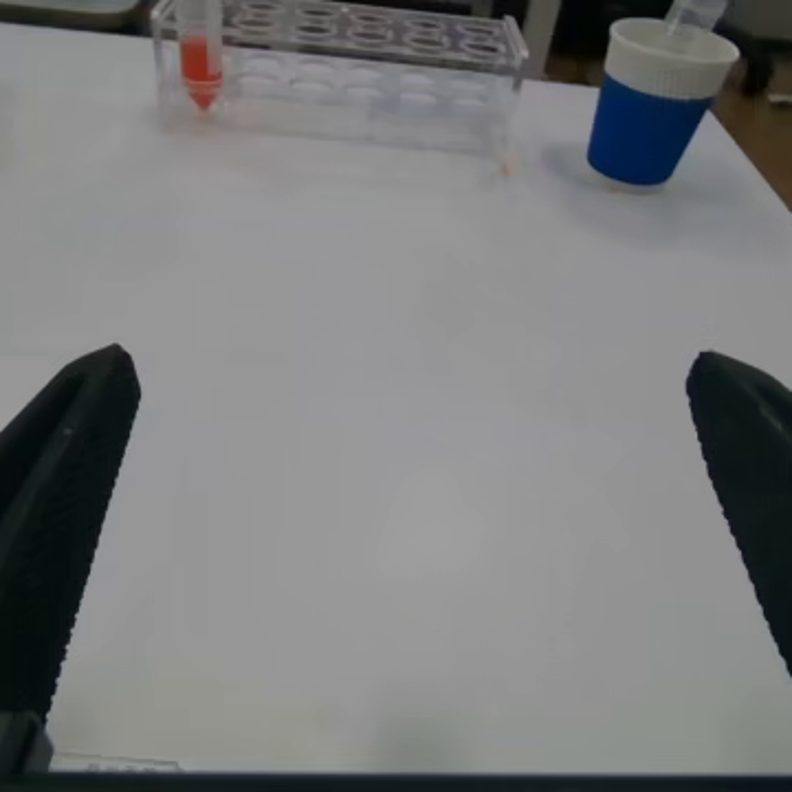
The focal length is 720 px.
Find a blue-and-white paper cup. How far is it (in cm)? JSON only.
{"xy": [665, 78], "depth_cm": 42.5}
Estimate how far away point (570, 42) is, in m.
2.894
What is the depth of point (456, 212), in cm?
44.3
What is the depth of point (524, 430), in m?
0.312
